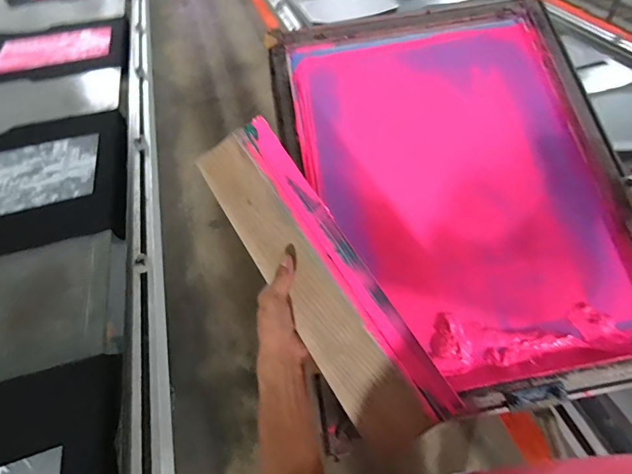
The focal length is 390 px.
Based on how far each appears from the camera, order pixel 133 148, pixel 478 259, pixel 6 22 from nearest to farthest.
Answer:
pixel 478 259 < pixel 133 148 < pixel 6 22

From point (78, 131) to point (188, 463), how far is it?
112.1cm

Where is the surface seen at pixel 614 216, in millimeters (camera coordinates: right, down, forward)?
(467, -32, 598)

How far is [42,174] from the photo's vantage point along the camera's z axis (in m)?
1.183

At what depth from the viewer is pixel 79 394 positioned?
75.8 centimetres

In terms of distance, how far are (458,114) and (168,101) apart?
2293mm

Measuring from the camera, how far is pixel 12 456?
72.1 cm

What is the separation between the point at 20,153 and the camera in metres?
1.246

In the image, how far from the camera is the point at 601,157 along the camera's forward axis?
61.3 centimetres

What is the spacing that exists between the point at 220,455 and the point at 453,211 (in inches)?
46.32

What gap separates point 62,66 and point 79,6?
717 mm

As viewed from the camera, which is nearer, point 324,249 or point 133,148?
point 324,249

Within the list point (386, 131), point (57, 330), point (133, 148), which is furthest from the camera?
point (133, 148)

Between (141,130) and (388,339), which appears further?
(141,130)

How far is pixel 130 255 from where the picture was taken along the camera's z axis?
0.977 meters

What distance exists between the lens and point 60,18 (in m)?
1.942

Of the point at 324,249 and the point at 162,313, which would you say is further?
the point at 162,313

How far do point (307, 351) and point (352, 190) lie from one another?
284 mm

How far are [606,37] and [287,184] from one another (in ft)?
5.595

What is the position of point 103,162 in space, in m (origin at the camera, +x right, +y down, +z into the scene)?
(-0.651, -0.233, 1.204)

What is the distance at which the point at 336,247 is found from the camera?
1.679 ft

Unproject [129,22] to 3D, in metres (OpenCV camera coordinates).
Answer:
(-0.912, -1.053, 1.844)

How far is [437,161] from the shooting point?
2.206 ft
